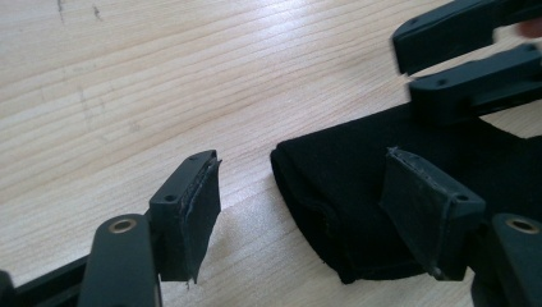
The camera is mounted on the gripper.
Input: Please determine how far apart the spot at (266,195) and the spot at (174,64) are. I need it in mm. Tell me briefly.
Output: Around 99 mm.
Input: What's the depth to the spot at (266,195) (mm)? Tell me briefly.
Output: Somewhere near 134 mm.
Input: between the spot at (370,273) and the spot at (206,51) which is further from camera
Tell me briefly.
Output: Probably the spot at (206,51).
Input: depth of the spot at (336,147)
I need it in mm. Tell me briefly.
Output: About 115 mm from the camera.
